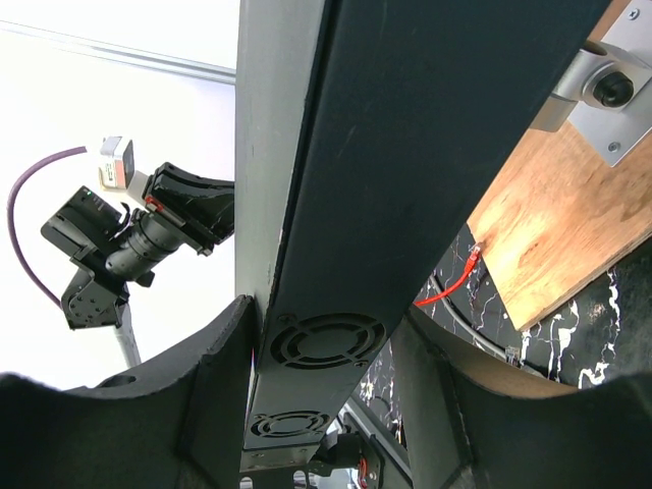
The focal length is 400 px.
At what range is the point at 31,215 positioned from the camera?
2.751 ft

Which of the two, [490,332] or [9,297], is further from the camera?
[9,297]

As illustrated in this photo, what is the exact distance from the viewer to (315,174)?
0.076 metres

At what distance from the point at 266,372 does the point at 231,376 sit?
0.136 feet

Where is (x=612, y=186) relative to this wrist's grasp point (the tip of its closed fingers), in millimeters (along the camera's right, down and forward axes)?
(235, -71, 177)

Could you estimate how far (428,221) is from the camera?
0.091 metres

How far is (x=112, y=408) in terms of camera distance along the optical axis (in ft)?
0.143

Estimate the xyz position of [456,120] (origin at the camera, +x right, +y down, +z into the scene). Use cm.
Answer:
(2.3, -2.3, 7.1)

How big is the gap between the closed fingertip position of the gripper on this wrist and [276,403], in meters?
0.050

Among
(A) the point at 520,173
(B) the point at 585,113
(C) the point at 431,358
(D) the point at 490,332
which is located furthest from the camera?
(D) the point at 490,332

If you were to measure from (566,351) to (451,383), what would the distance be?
0.364 meters

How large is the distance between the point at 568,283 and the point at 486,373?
34.1 centimetres

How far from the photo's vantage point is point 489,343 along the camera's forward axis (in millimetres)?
467

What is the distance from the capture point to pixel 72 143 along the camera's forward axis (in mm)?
866

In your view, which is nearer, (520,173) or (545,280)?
(545,280)

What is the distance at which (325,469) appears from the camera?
748mm

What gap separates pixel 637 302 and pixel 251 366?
1.087 ft

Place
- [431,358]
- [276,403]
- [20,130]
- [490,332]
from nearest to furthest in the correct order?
[431,358], [276,403], [490,332], [20,130]

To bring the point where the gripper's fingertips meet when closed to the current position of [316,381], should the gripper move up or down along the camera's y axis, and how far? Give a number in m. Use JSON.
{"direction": "down", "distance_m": 0.031}

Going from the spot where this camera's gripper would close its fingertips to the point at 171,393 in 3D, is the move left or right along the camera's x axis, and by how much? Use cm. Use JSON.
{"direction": "left", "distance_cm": 2.2}

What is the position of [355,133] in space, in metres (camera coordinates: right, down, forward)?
(0.004, -0.020, 0.071)

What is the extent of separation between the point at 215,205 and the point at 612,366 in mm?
406

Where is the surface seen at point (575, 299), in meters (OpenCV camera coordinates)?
(0.226, 0.046, 0.365)

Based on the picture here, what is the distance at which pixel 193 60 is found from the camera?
2.998 ft

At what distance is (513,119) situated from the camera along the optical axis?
7.3 centimetres

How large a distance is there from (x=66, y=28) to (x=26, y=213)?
397 mm
